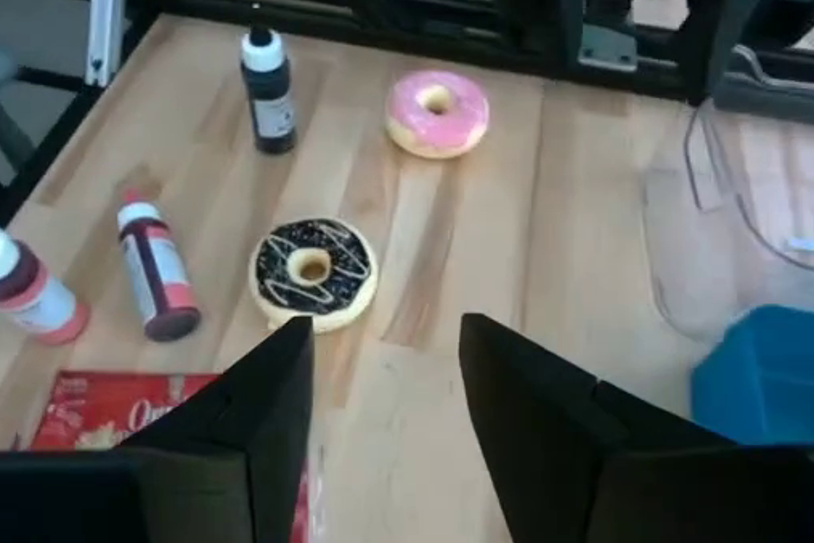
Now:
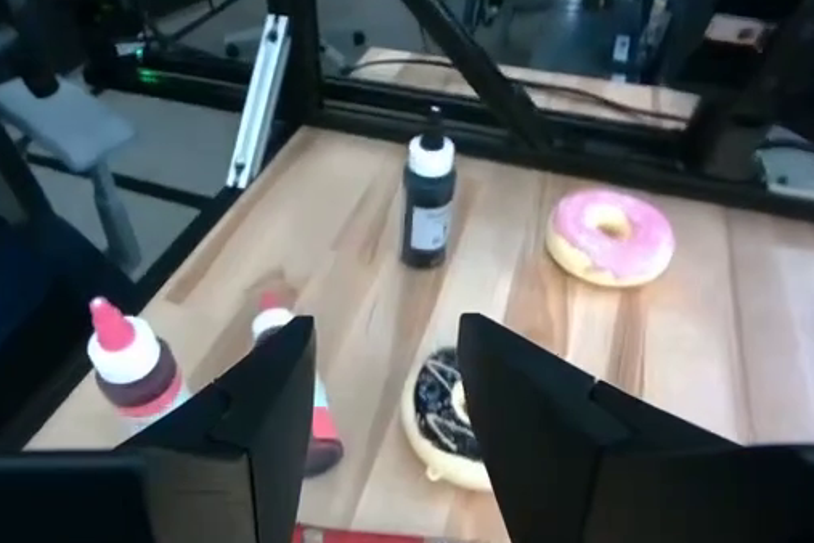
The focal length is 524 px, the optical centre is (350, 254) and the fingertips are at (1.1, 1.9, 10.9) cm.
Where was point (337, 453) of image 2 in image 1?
[195, 317]
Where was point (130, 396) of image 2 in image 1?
out of view
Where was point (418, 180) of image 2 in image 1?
[253, 75]
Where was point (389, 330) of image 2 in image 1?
[242, 211]
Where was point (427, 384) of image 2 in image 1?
[267, 255]
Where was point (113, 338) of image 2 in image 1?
out of view
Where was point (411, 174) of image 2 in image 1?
[247, 69]
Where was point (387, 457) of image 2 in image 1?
[240, 316]
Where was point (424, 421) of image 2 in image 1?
[263, 285]
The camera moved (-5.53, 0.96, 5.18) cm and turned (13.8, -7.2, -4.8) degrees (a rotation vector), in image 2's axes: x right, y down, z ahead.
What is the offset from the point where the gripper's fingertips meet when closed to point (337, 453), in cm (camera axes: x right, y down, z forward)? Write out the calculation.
Match in image 1: (195, 317)
Lens distortion: small
With the camera's turn undone = (195, 317) rotated by (-13.8, 7.2, 4.8) degrees = (248, 436)
Disparity in x = 248 − 337 = -89 px
Pixels from centre = 248 − 350 = -102 px
Depth = (focal length × move right − pixels from centre × move ahead) / disparity = (524 × (-5.53) − (-102) × 5.18) / (-89) = (-2897.72 − (-528.36)) / (-89) = -2369.36 / (-89) = 26.6 cm
Right of the camera = (x − centre x) × depth / focal length = (337 − 350) × 26.6 / 524 = -0.7 cm
Down from the camera = (y − centre y) × depth / focal length = (453 − 254) × 26.6 / 524 = 10.1 cm
From the fingertips = (right, down, depth) − fingertips = (-0.7, 10.1, 26.6) − (1.1, 1.9, 10.9) = (-1.8, 8.2, 15.7) cm
Between the fingers? no
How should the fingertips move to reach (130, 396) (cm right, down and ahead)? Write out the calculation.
Match in image 1: out of view, so can't triangulate
Depth ≈ 22.7 cm
Right of the camera = (x − centre x) × depth / focal length = (130 − 350) × 22.7 / 524 = -9.5 cm
Down from the camera = (y − centre y) × depth / focal length = (396 − 254) × 22.7 / 524 = 6.2 cm
From the fingertips = (right, down, depth) − fingertips = (-9.5, 6.2, 22.7) − (1.1, 1.9, 10.9) = (-10.6, 4.3, 11.8) cm
Between the fingers? no
